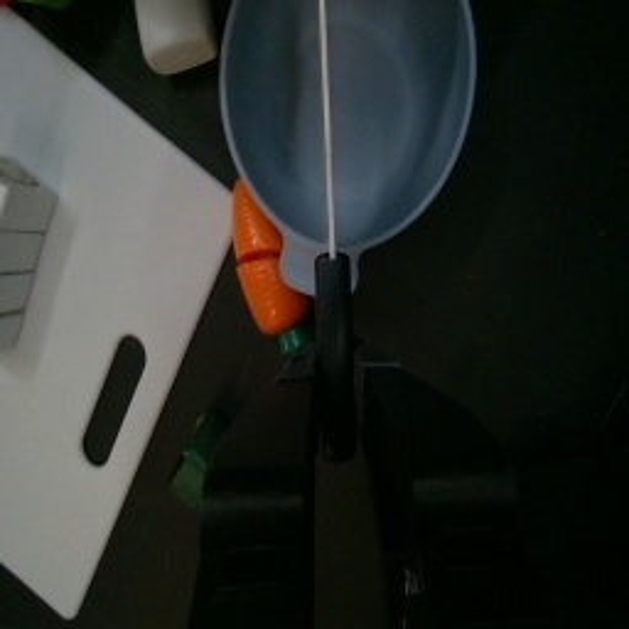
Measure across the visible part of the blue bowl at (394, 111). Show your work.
Real size ≈ 10.9 cm
Edge pixels: (229, 147), (460, 147)
Size in pixels = 460 − 229 = 231 px
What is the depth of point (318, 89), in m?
0.227
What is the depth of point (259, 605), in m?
0.065
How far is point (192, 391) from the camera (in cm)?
26.0
